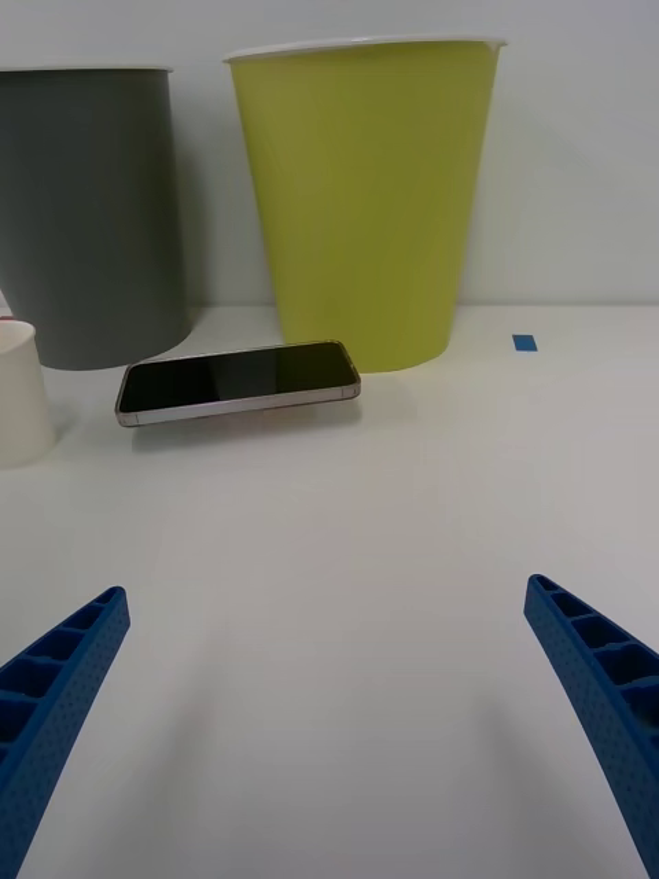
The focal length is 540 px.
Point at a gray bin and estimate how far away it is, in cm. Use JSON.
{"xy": [89, 234], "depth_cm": 42.5}
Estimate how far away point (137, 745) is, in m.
0.200
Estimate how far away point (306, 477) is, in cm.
33.8
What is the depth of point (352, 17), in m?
0.463
